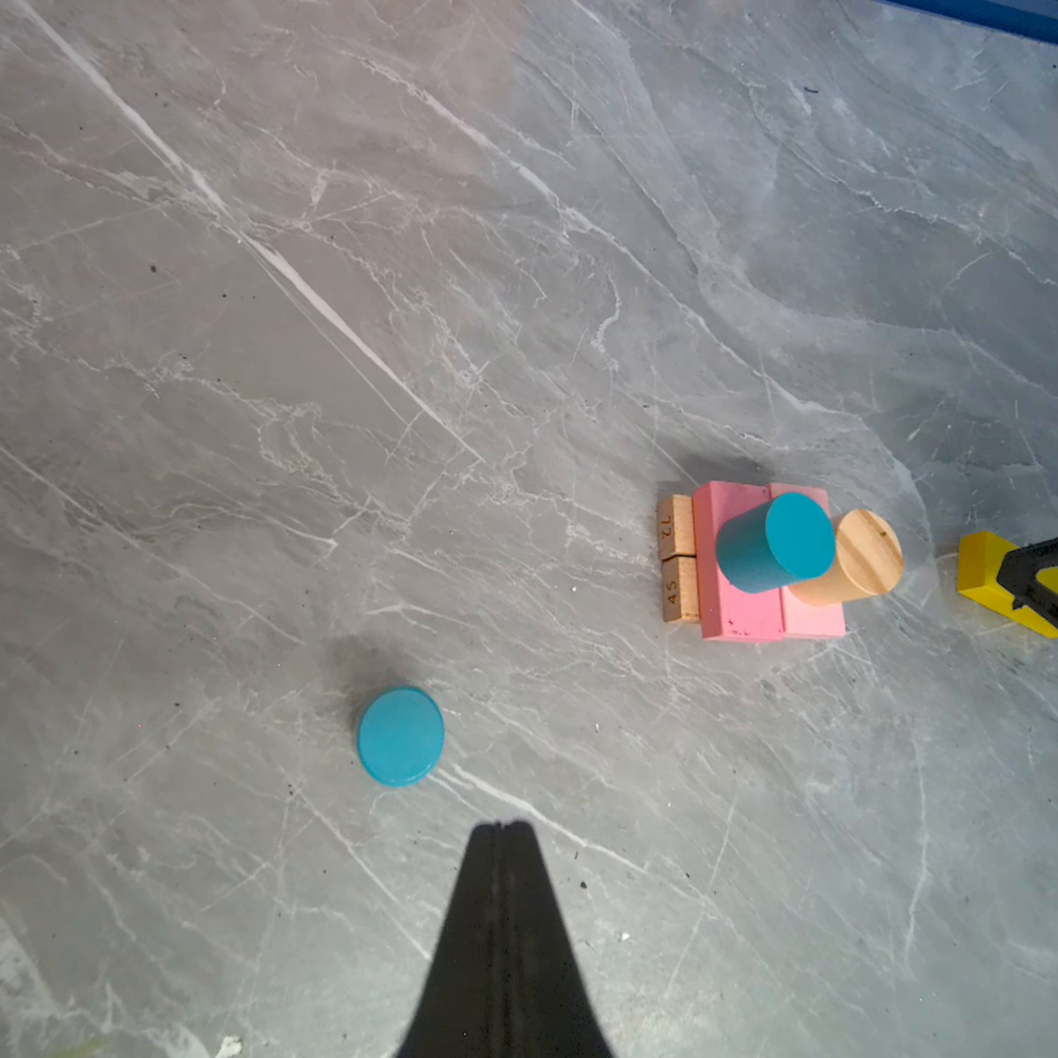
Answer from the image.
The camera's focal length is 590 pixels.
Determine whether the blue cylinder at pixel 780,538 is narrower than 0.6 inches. No.
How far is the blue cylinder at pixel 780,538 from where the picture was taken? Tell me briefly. It's about 8 inches away.
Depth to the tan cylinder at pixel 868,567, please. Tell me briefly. It's about 9 inches away.
